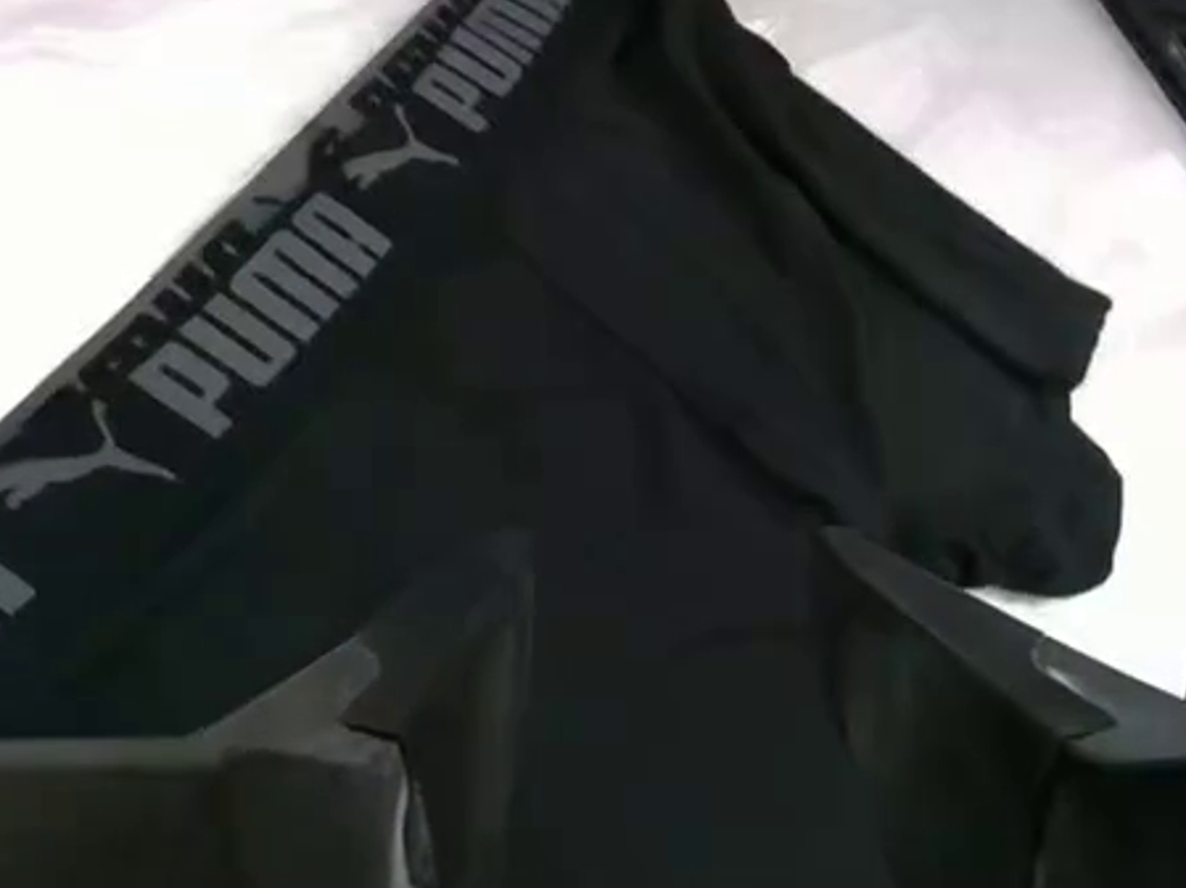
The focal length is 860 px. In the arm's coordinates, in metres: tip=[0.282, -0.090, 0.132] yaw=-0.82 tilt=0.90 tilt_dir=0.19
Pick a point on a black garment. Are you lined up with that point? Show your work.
Black garment: pixel (693, 344)
Spot straight below the gripper: (334, 664)
Error right in the image ≈ 0.111 m
Error up in the image ≈ 0.114 m
Image right, in the arm's axes = (cos(yaw), sin(yaw)) = (cos(-0.82), sin(-0.82)) = (0.682, -0.731)
Image up, in the arm's axes = (-sin(yaw), cos(yaw)) = (0.731, 0.682)
Move = error right × image right + error up × image up = 0.111 × (0.682, -0.731) + 0.114 × (0.731, 0.682) = (0.159, -0.003) m
New position = tip + move = (0.282, -0.090) + (0.159, -0.003) = (0.441, -0.093) m
Distance to move = √(0.159² + (-0.003)²) = 0.159 m
Lined up (within 0.02 m)? 0.159 ≥ 0.02, so no
